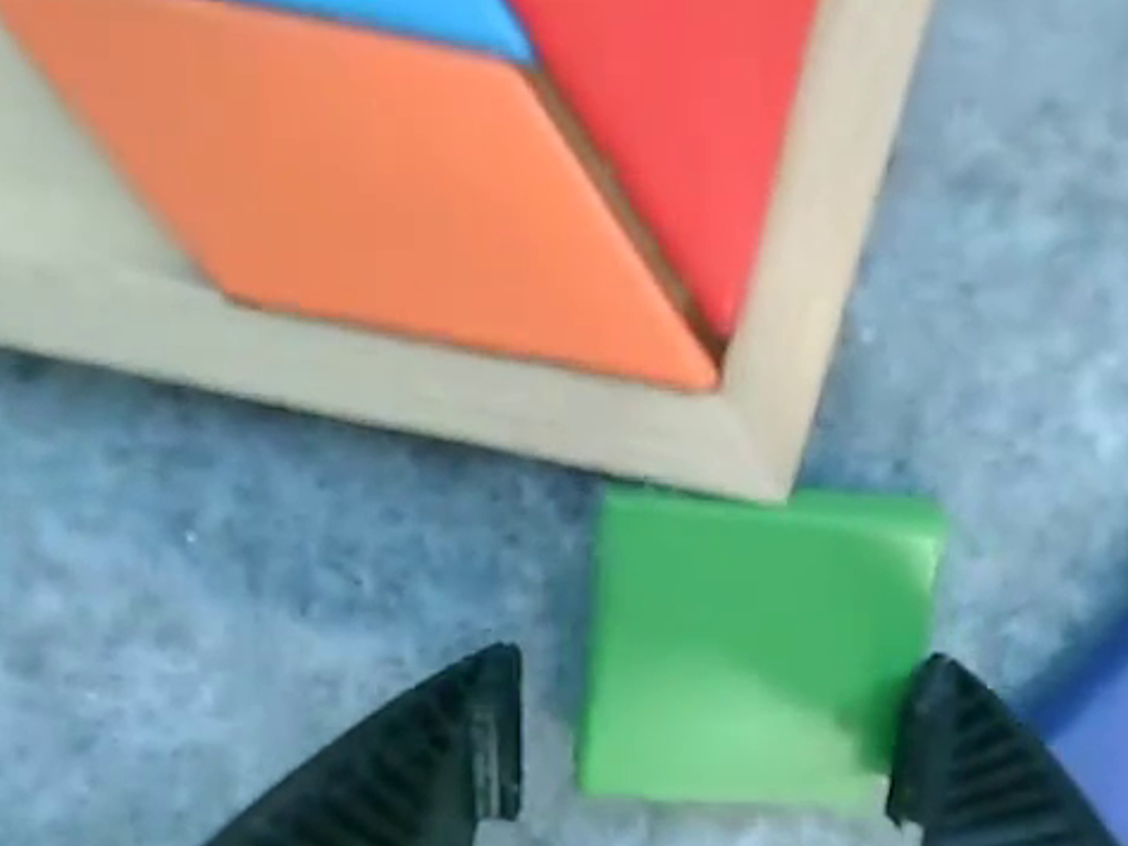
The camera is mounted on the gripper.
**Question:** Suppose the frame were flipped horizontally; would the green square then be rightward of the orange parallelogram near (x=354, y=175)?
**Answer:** no

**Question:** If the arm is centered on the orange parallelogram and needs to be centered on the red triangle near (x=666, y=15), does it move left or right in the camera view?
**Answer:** right

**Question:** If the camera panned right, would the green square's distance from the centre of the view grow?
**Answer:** no

